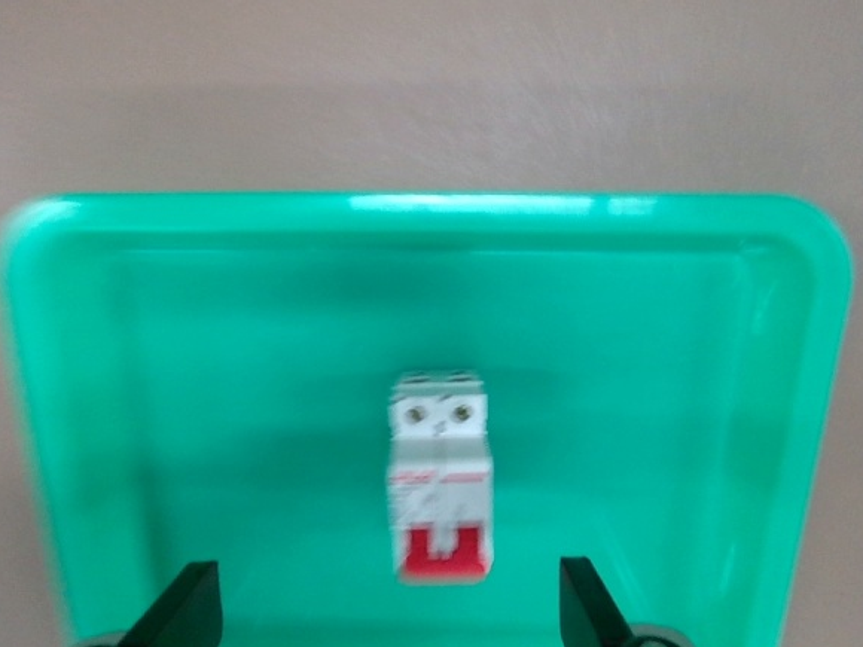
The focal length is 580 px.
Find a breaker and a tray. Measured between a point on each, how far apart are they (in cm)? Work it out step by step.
Breaker: at (441, 479), depth ≈ 21.1 cm
Tray: at (662, 374), depth ≈ 26.3 cm
Offset across the image ≈ 10.9 cm
Depth offset = 26.3 - 21.1 = 5.2 cm
Total distance = sqrt(offset across the image^2 + depth offset^2) = sqrt(10.9^2 + 5.2^2) = 12.1 cm
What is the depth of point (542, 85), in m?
0.23
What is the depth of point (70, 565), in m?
0.26
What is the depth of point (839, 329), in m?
0.23
